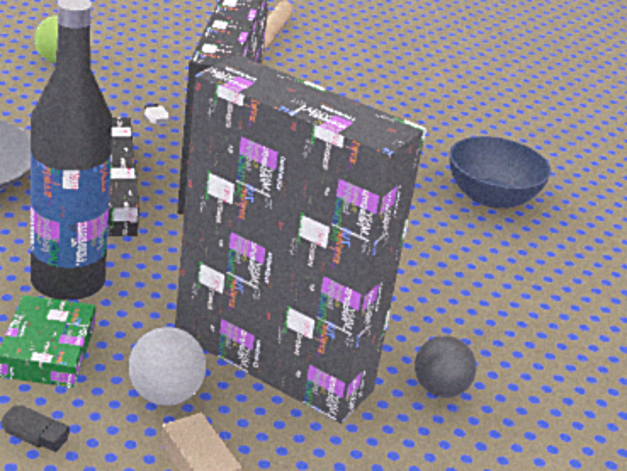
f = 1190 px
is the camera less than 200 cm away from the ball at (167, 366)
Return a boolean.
True
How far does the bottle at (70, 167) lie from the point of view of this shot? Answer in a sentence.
The bottle at (70, 167) is at a depth of 108.4 cm.
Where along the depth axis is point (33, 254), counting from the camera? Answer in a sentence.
The z-distance from the camera to point (33, 254) is 115.8 cm.
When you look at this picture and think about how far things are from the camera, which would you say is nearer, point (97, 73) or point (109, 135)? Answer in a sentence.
Of point (97, 73) and point (109, 135), nearest the camera position is point (109, 135).
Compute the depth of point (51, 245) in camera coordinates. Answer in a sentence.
From the viewpoint of this photo, point (51, 245) is 113.3 cm away.
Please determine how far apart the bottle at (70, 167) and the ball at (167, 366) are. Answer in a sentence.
Taking depth into account, the bottle at (70, 167) and the ball at (167, 366) are 21.0 cm apart.
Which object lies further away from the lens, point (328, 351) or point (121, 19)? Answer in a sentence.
Of point (328, 351) and point (121, 19), the one farther from the camera is point (121, 19).
